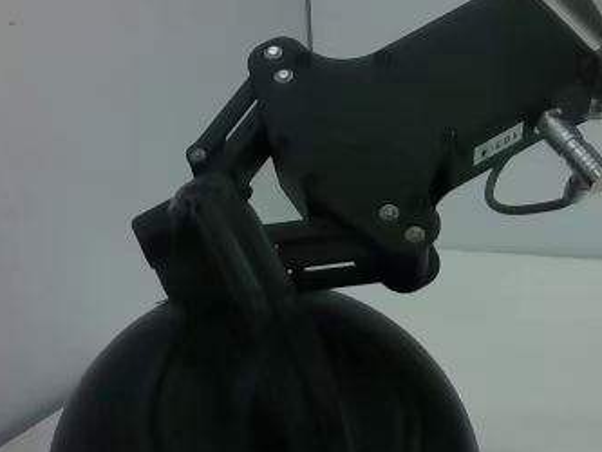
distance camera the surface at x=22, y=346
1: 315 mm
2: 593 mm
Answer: 2
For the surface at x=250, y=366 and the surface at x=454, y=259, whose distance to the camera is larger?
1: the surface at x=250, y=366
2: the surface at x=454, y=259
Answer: 2
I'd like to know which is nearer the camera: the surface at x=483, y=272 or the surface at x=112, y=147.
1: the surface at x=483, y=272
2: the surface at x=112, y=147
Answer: 2
